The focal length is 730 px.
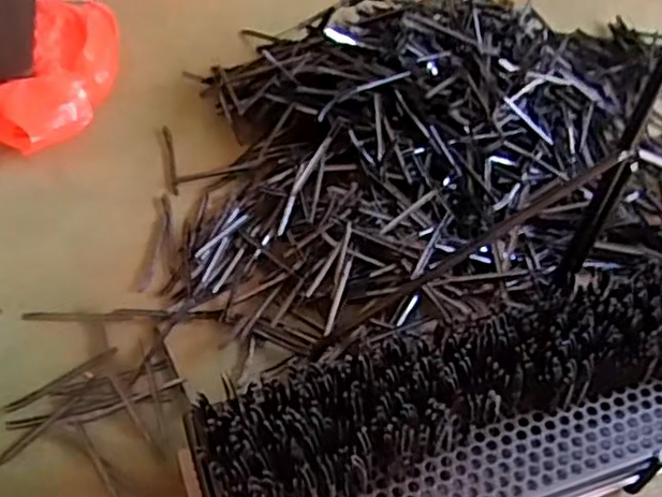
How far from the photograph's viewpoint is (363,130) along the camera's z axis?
2.335ft

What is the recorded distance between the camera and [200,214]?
713 mm

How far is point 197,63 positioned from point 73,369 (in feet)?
1.320

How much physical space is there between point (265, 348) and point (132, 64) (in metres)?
0.402

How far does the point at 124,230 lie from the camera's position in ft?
2.306

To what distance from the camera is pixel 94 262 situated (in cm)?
67.8

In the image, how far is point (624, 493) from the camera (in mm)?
544

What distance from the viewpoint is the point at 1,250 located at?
2.240ft

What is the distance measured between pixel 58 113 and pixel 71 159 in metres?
0.048

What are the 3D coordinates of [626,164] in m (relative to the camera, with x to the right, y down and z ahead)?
(0.193, -0.053, 0.475)

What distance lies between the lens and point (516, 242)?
67.8cm

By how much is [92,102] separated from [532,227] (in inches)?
18.51

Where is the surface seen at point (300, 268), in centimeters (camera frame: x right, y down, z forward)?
(-2.6, 2.0, 65.7)

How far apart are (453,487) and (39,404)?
1.105 ft

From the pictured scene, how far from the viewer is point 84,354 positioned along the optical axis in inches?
24.02

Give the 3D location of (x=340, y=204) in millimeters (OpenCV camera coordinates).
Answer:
(10, -39, 686)

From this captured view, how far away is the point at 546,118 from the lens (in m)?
0.764

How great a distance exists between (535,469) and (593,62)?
0.542m

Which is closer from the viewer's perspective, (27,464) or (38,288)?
(27,464)
